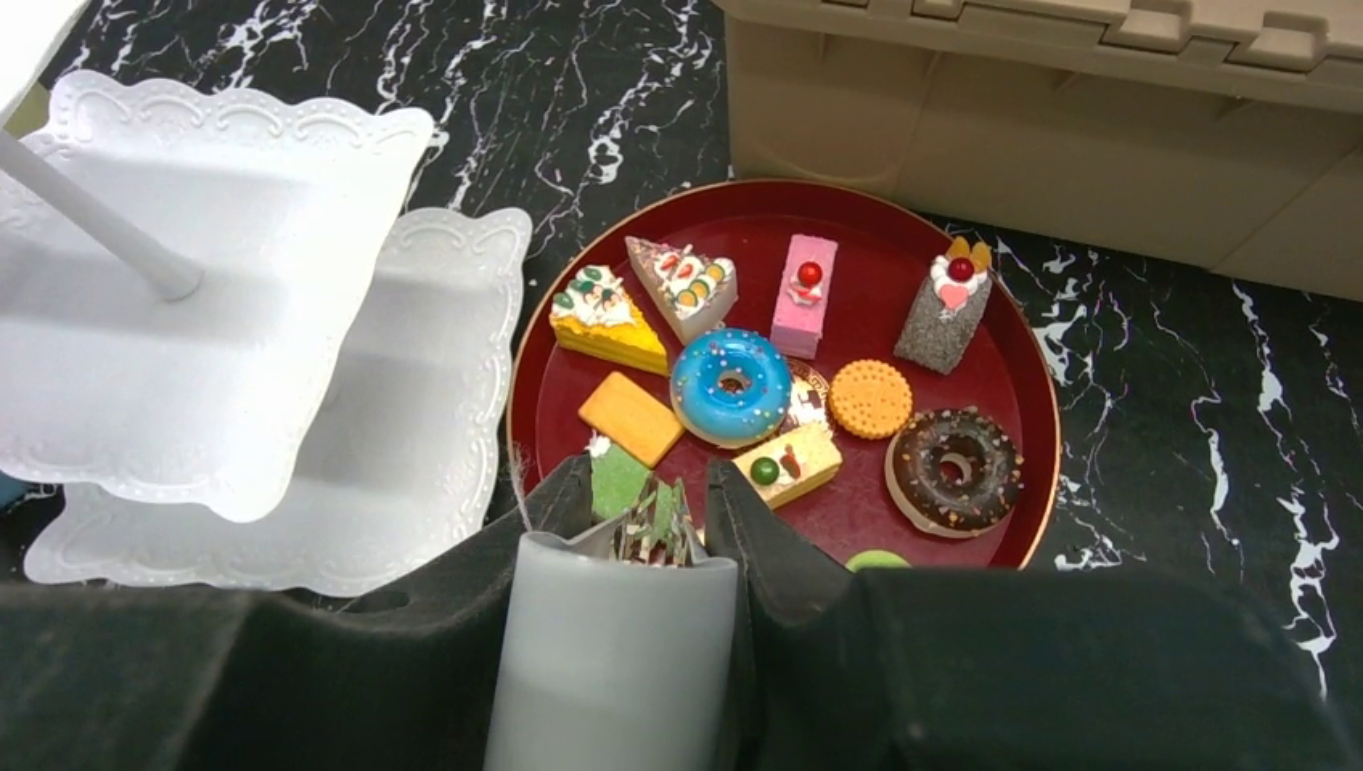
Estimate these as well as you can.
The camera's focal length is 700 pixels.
Prompt: If a waterline drawn on the image rose steadily from its bottom edge, which of the pale grey cylinder at 613,675 or the blue doughnut at 730,357 would it reach last?
A) the blue doughnut B) the pale grey cylinder
Response: A) the blue doughnut

Prompt: If the image were mistakenly rotated a full 360 degrees, which side of centre would the chocolate doughnut at 953,461 land on, right or left?
A) right B) left
Response: A) right

Prompt: For someone facing the lens head-on, which arm, left or right, would have to reach across their body to touch the chocolate doughnut at 953,461?
A) left B) right
Response: B) right

Prompt: Poking the plate at 163,392 so it moves toward the image's vertical centre line: right or left side?
A) left B) right
Response: A) left

